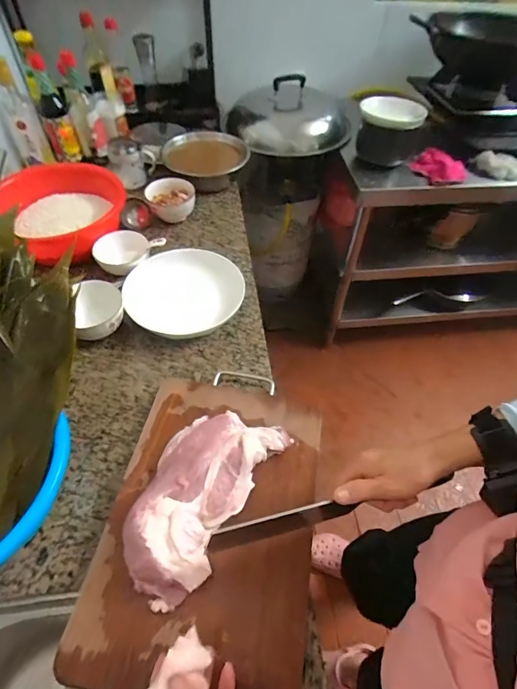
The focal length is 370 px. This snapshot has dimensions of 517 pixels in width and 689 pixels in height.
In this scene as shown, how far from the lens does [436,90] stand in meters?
1.213

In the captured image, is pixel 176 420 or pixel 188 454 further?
pixel 176 420

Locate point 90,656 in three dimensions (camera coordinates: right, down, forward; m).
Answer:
(-0.177, 0.329, 0.394)

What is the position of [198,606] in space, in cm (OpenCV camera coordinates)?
(-6.8, 29.5, 42.2)

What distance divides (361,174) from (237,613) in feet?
3.808

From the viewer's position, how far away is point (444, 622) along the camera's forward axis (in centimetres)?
31.4

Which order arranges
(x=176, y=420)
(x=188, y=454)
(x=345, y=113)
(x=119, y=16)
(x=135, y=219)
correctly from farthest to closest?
(x=345, y=113) > (x=119, y=16) > (x=135, y=219) > (x=176, y=420) > (x=188, y=454)

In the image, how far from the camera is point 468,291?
1531 millimetres

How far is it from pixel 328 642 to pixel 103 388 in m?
0.948

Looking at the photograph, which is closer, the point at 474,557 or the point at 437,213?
the point at 474,557

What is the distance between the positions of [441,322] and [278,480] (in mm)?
1411

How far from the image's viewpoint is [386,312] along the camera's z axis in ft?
5.119

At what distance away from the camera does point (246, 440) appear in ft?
1.666

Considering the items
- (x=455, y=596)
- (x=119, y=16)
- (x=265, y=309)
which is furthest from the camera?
(x=265, y=309)

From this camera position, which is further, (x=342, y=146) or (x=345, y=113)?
(x=345, y=113)

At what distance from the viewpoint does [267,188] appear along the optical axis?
145.5 cm

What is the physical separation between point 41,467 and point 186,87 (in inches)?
47.37

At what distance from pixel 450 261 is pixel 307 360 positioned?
26.15 inches

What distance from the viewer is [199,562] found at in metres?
0.425

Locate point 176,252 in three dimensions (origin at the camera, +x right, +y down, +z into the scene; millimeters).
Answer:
(-167, -187, 761)

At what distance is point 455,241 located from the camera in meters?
1.337

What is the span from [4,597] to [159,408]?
0.283 meters

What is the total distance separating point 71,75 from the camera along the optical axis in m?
0.953
